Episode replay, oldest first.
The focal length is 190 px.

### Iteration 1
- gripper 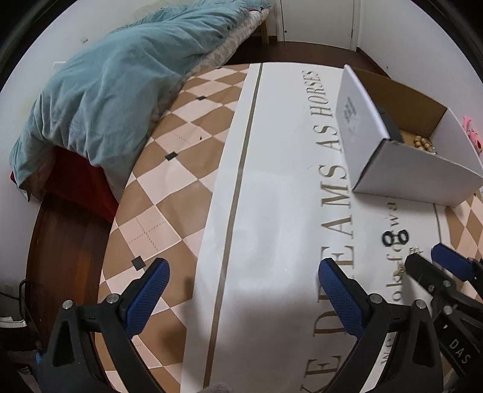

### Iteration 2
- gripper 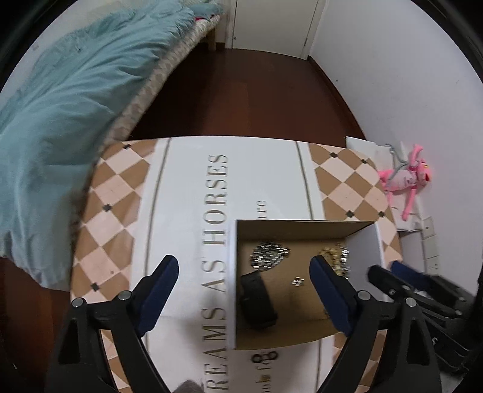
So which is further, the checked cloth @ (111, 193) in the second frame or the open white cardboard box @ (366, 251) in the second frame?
checked cloth

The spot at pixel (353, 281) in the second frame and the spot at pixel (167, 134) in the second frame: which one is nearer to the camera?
spot at pixel (353, 281) in the second frame

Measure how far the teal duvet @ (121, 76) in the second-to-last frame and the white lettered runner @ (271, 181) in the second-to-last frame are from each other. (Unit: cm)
23

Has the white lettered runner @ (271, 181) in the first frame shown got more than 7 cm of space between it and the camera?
Yep.

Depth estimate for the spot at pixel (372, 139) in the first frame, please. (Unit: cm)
10

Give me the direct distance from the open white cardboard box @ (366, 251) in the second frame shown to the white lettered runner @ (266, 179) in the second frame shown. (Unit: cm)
18

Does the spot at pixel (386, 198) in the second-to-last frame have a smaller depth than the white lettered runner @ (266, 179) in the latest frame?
Yep.

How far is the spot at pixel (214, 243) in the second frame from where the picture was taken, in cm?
23

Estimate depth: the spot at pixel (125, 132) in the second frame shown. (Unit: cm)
34

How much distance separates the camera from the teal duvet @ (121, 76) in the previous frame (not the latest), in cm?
15

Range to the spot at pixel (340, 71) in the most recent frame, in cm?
106

